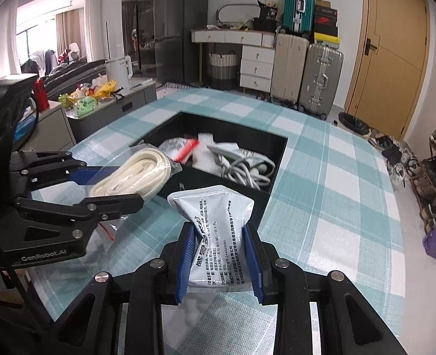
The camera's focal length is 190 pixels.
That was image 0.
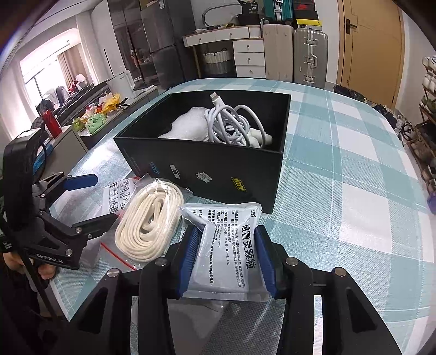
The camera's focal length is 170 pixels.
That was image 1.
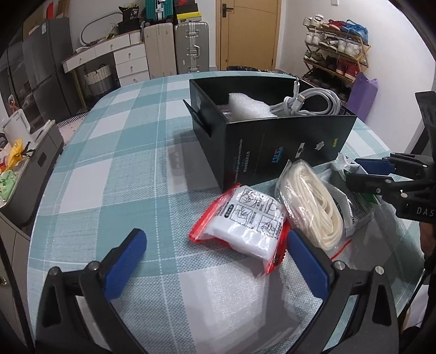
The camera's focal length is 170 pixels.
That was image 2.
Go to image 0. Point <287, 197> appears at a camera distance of 0.26 meters.
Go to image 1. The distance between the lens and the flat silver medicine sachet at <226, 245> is 0.11 meters.
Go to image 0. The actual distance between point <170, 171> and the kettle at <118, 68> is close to 1.12 meters.
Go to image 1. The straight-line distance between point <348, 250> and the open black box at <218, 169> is 0.14 meters.
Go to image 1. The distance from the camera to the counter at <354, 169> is 0.18 meters.
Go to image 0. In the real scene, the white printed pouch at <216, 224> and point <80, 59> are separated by 4.37 meters, point to point.
